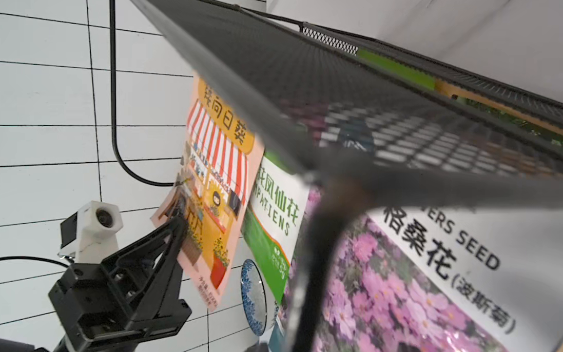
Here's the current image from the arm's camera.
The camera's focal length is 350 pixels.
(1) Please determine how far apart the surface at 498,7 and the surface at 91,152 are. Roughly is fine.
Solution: 62 cm
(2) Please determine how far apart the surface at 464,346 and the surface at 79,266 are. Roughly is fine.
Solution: 26 cm
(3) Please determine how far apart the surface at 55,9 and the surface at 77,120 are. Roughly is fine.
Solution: 16 cm
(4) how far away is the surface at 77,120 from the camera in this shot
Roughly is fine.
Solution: 61 cm
